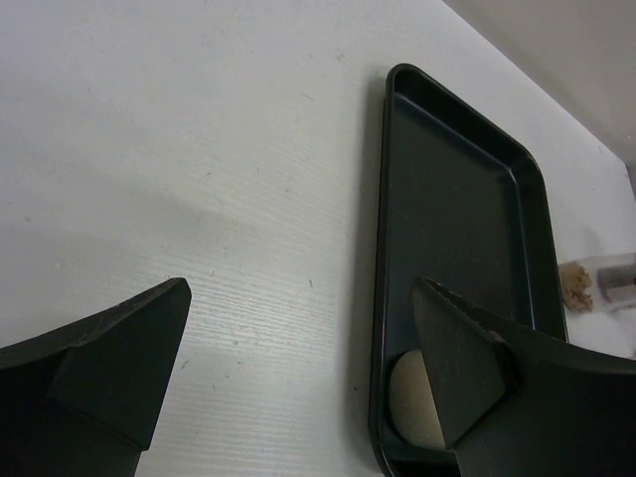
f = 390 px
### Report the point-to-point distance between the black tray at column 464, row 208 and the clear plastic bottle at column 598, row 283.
approx. 20.2 centimetres

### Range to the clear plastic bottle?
approx. 43.5 centimetres

